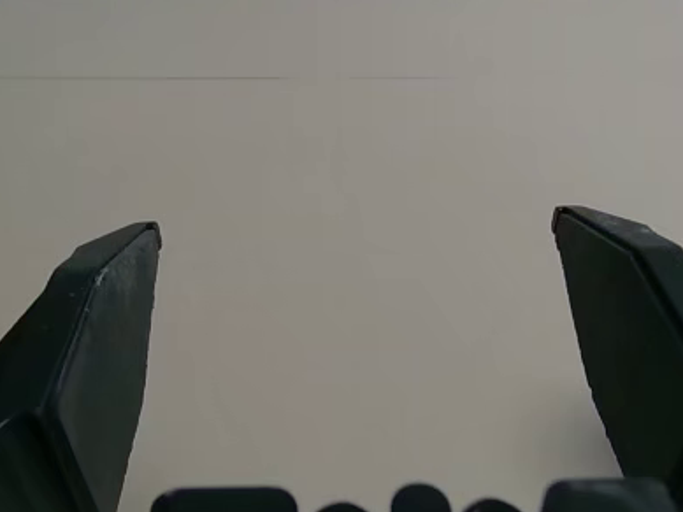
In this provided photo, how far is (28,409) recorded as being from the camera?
77 millimetres

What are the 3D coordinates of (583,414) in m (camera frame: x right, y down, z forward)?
(0.087, 0.057, 0.258)

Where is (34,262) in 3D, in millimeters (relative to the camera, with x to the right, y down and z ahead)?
(-133, 3, 293)

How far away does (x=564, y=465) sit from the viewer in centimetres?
23.9

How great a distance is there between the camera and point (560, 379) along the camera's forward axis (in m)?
0.272

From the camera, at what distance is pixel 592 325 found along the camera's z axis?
0.112m

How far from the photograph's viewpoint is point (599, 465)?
0.240 m

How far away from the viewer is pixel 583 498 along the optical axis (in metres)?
0.065

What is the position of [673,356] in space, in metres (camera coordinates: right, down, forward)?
(0.041, 0.012, 0.087)

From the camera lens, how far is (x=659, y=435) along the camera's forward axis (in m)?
0.091

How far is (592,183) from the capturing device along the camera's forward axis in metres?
0.380

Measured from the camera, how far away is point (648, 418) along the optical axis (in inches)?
3.67
